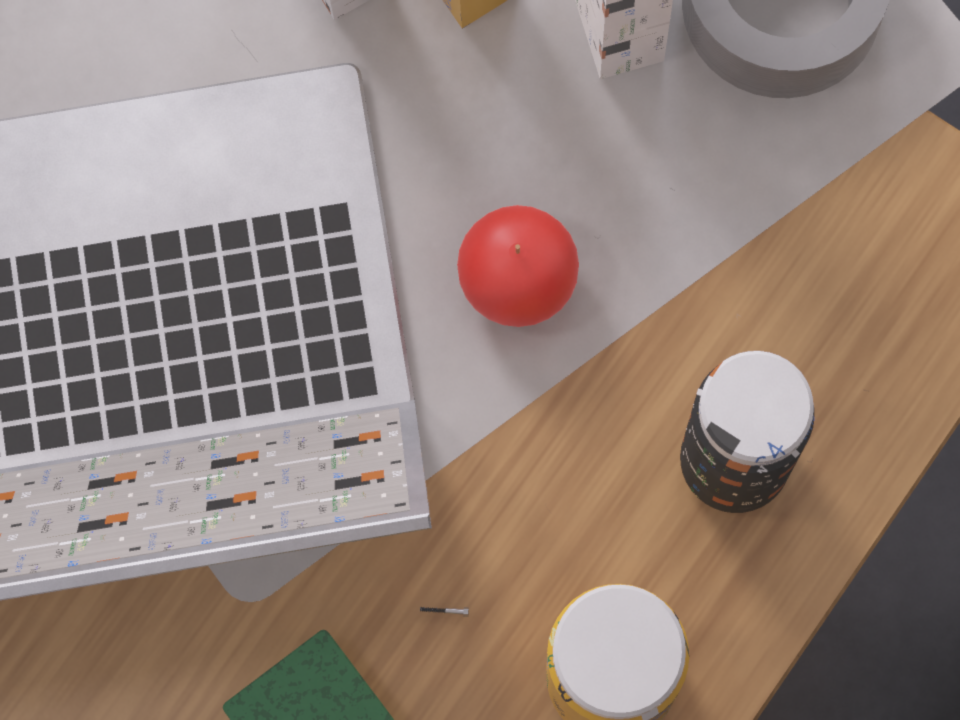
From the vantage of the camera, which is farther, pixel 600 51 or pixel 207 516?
pixel 600 51

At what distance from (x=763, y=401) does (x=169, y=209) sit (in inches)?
14.61

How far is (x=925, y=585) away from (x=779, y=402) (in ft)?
3.130

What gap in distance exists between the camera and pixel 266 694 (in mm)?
1384

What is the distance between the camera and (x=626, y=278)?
1.461m

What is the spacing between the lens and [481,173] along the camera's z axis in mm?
1476

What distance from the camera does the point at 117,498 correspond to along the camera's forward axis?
1.352 meters

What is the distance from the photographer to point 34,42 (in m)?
1.498

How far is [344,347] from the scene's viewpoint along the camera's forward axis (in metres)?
1.442

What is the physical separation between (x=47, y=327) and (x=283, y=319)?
0.131 metres

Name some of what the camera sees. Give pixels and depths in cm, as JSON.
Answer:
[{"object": "bolt", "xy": [447, 610], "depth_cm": 141.9}]

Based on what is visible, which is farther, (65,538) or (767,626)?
(767,626)

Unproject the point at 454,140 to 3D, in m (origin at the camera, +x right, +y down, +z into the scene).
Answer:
(-0.014, -0.124, 1.481)

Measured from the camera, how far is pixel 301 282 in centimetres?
145.1

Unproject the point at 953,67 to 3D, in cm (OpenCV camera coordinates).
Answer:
(26.8, -16.6, 148.4)

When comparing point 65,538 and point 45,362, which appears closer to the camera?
point 65,538

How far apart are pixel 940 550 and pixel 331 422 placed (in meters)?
0.928

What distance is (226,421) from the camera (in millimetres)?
1435
